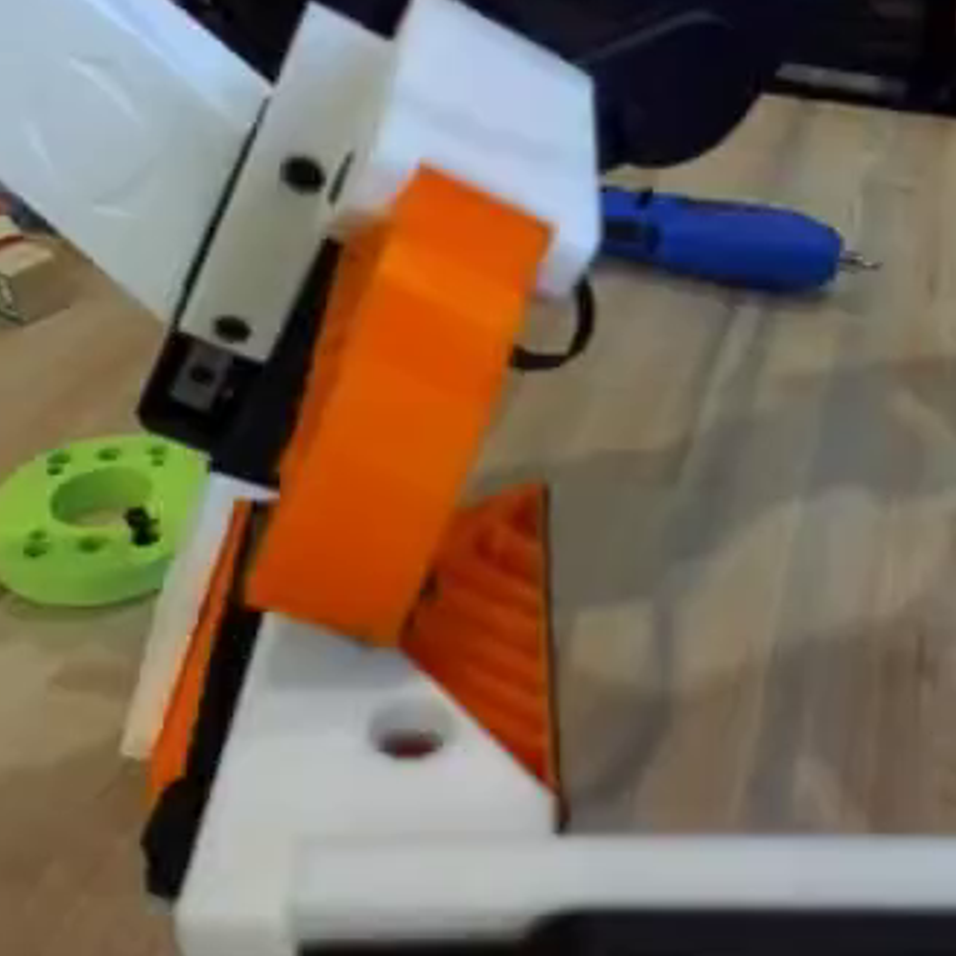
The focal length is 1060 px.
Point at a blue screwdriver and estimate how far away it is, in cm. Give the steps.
Location: (750, 246)
Opposite edges: (728, 284), (741, 206)
Size in the image = √((741 − 728)² + (284 − 206)²) = 79 px
Physical size ≈ 4.3 cm
Distance = focal length × physical size ÷ size in the image = 1060 × 4.3 ÷ 79 = 57.7 cm
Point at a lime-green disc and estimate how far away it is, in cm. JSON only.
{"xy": [83, 517], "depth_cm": 43.1}
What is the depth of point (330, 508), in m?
0.121
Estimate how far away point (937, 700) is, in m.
0.375
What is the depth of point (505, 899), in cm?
12.0
